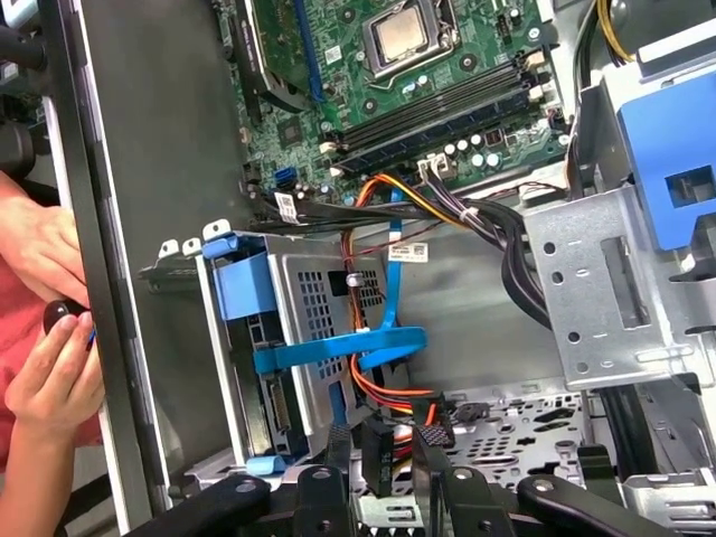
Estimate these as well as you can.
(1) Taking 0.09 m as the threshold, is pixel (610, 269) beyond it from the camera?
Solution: yep
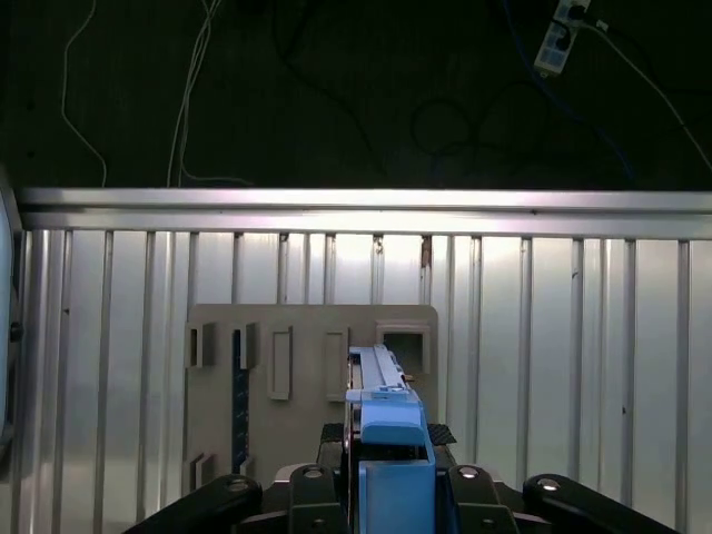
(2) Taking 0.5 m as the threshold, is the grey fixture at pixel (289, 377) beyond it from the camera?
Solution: nope
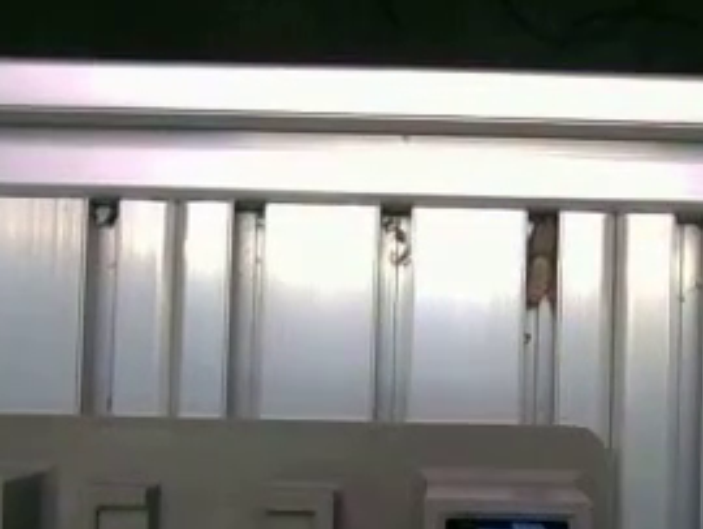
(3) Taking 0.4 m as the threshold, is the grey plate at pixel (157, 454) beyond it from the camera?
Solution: nope
